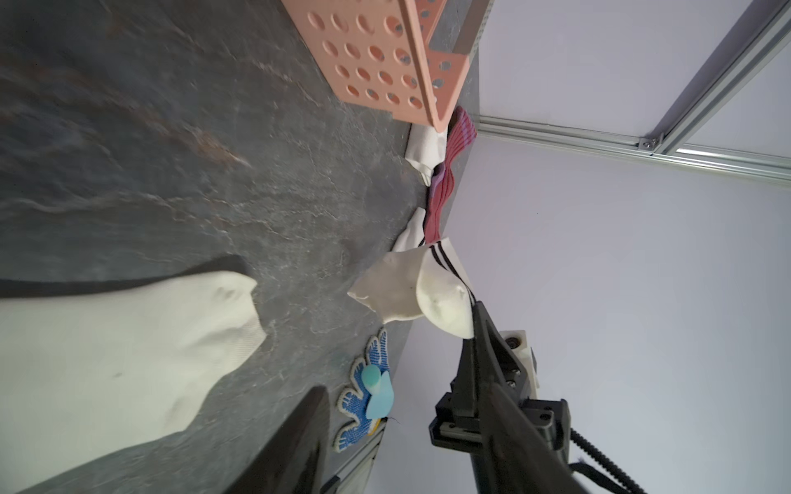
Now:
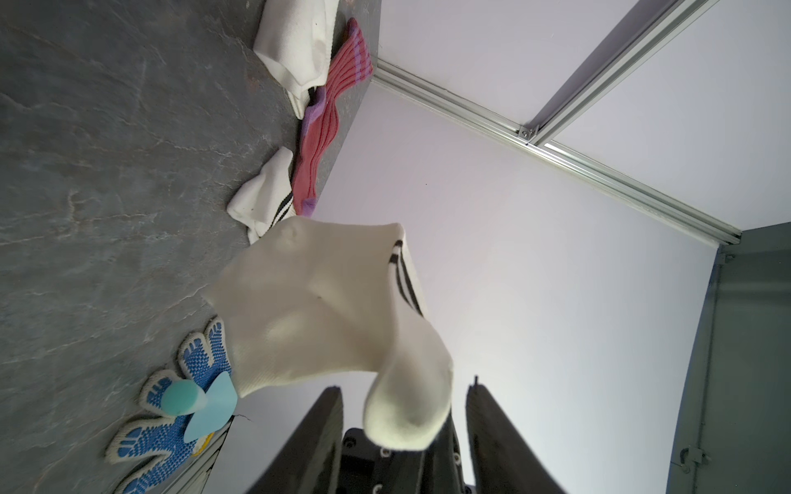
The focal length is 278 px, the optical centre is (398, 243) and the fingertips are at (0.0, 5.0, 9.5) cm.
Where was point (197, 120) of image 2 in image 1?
[381, 205]
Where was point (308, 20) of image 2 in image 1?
[435, 133]
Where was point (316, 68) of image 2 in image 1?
[440, 155]
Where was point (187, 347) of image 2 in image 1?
[370, 345]
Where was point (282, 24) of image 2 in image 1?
[421, 141]
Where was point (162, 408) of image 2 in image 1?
[361, 381]
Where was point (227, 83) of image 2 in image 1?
[393, 181]
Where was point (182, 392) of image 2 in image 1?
[371, 372]
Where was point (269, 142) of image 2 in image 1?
[411, 206]
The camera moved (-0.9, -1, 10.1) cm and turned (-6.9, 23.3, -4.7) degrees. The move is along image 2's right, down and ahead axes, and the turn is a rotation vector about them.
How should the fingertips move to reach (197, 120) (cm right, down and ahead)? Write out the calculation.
Match in image 1: (381, 205)
Lens distortion: small
Corrected for the turn = (381, 205) rotated by (6.9, -23.3, 4.7) degrees = (261, 156)
Disparity in x = 261 − 197 = 64 px
Pixels from centre = 261 − 398 = -137 px
Depth = (focal length × move right − pixels from centre × move ahead) / disparity = (278 × (-0.9) − (-137) × 10.1) / 64 = (-250.2 − (-1383.7)) / 64 = 1133.5 / 64 = 17.7 cm
Right of the camera ≈ -12.9 cm
Down from the camera ≈ -7.4 cm
Offset = (right, down, depth) − fingertips = (-12.9, -7.4, 17.7) − (0.0, 5.0, 9.5) = (-12.9, -12.4, 8.2) cm
Between the fingers? no
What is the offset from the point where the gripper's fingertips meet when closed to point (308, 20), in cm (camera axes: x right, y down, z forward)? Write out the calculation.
Match in image 1: (435, 133)
Lens distortion: small
Corrected for the turn = (435, 133) rotated by (6.9, -23.3, 4.7) degrees = (330, 88)
Disparity in y = 88 − 20 = 68 px
Pixels from centre = 88 − 243 = -155 px
Depth = (focal length × move down − pixels from centre × move ahead) / disparity = (278 × (-1) − (-155) × 10.1) / 68 = (-278 − (-1565.5)) / 68 = 1287.5 / 68 = 18.9 cm
Right of the camera ≈ -6.2 cm
Down from the camera ≈ -14.2 cm
Offset = (right, down, depth) − fingertips = (-6.2, -14.2, 18.9) − (0.0, 5.0, 9.5) = (-6.2, -19.2, 9.4) cm
Between the fingers? no
